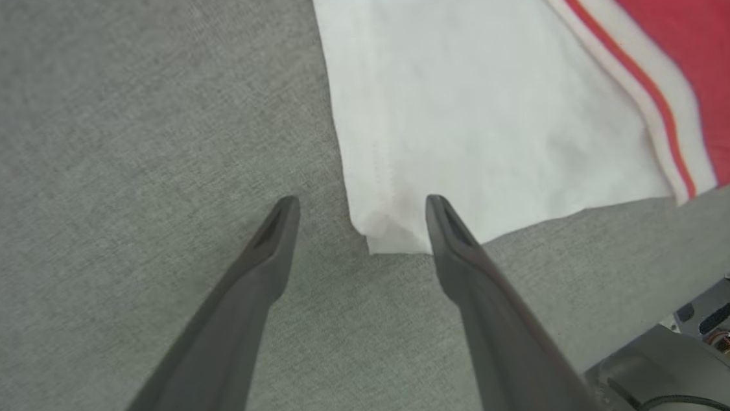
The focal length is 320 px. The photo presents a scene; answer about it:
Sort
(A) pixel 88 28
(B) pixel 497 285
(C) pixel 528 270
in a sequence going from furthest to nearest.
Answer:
(C) pixel 528 270, (A) pixel 88 28, (B) pixel 497 285

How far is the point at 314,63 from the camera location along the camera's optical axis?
0.108 m

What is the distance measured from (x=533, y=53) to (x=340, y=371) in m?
0.153

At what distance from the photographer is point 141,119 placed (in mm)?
106

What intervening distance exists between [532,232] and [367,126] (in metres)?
0.085

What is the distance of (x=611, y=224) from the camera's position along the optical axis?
5.63 inches

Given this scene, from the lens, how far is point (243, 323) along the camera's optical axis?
6.8 cm

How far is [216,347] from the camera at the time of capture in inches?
2.41

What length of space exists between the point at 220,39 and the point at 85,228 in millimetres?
88

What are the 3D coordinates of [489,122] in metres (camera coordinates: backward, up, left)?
(-0.120, 0.032, -0.047)

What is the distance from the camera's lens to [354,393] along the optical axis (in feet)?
0.490

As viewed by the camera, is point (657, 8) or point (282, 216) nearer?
point (282, 216)

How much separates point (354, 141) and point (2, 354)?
6.85 inches

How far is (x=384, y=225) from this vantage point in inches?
5.00

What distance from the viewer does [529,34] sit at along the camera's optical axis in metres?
0.114

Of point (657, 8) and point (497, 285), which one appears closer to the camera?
point (497, 285)

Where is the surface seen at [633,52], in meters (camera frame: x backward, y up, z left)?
(-0.122, 0.061, -0.106)

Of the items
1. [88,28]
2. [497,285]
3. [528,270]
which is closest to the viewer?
[497,285]

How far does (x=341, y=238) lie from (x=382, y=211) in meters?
0.020

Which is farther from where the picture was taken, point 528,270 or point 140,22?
point 528,270

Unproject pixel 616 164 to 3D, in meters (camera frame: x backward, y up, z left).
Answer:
(-0.133, 0.017, -0.105)

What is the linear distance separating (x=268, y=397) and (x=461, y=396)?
3.65 inches

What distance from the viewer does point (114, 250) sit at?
0.381 ft
